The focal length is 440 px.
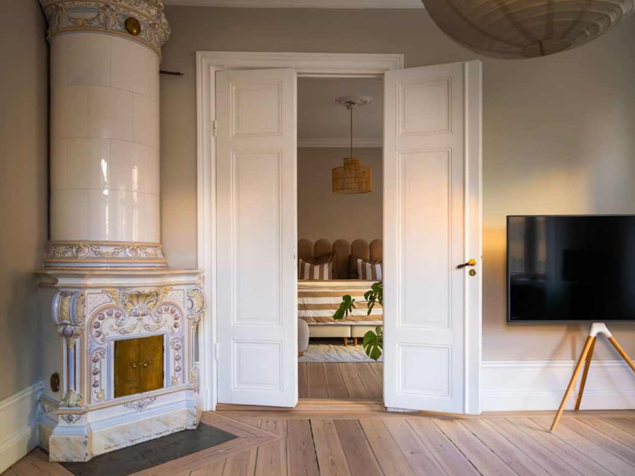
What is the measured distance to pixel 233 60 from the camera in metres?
2.99

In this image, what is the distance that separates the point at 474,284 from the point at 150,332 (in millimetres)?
1986

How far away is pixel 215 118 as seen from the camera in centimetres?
300

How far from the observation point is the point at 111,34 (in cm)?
248

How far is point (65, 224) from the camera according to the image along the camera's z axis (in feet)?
8.05

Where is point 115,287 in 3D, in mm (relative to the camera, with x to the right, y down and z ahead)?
(-1086, 269, 2354)

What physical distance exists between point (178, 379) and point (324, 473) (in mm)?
1062

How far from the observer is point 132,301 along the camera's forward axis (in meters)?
2.43

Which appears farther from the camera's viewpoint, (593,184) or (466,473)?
(593,184)

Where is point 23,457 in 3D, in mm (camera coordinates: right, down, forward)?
(-1521, 1137, 2262)

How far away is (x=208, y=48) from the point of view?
2993 millimetres

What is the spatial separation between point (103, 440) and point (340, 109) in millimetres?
4554

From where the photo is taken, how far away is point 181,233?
2.99 metres

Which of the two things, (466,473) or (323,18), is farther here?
(323,18)

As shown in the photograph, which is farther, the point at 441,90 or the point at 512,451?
the point at 441,90

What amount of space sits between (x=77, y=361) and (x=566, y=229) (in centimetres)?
293

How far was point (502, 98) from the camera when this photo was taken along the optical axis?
301 cm

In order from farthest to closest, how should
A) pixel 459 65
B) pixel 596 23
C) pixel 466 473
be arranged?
pixel 459 65 → pixel 466 473 → pixel 596 23

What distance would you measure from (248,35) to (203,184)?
108 centimetres

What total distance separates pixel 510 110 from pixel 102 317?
288cm

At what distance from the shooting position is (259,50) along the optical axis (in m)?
3.01

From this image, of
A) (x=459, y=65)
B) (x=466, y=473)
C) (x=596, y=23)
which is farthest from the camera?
(x=459, y=65)

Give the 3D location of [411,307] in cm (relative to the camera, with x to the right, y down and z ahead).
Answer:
(62, 46, 288)
